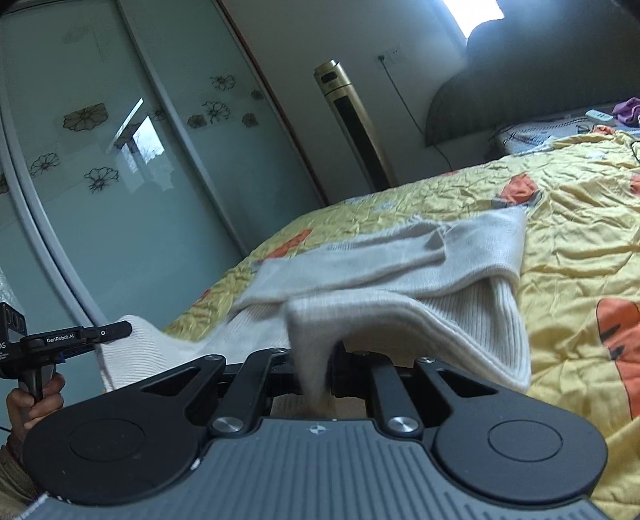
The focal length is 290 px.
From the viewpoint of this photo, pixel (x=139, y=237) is 96.6 cm away.
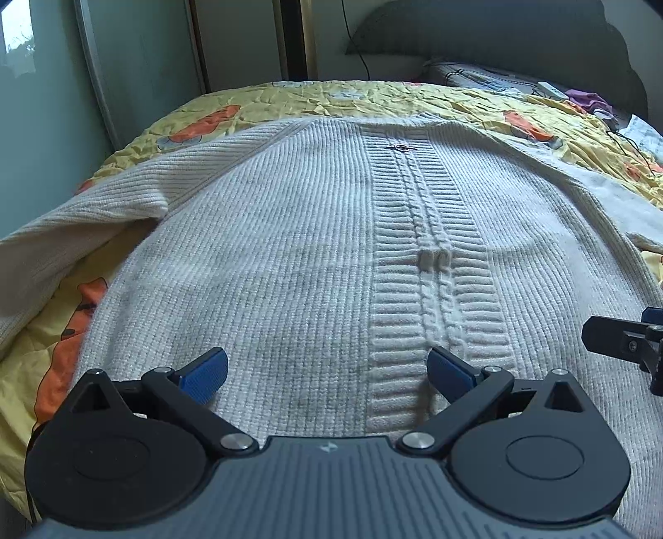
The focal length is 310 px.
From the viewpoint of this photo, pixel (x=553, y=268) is 19.9 cm away.
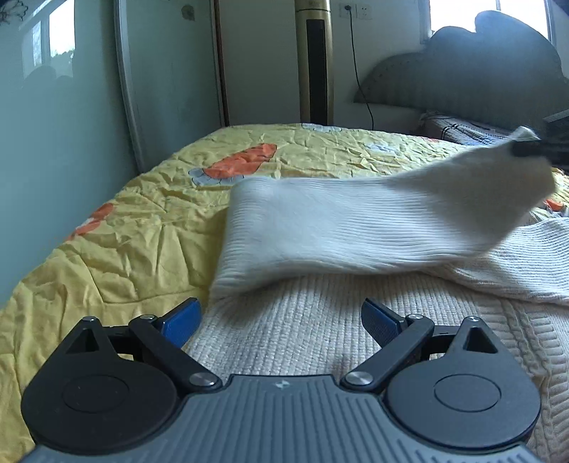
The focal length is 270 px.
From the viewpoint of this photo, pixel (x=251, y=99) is 138.8 cm away.
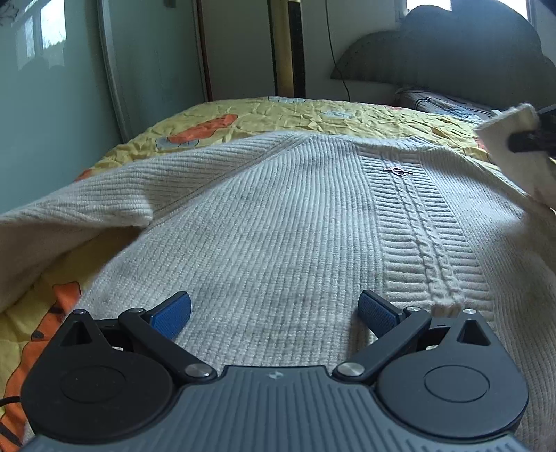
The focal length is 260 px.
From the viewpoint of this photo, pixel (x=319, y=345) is 13.0 cm away.
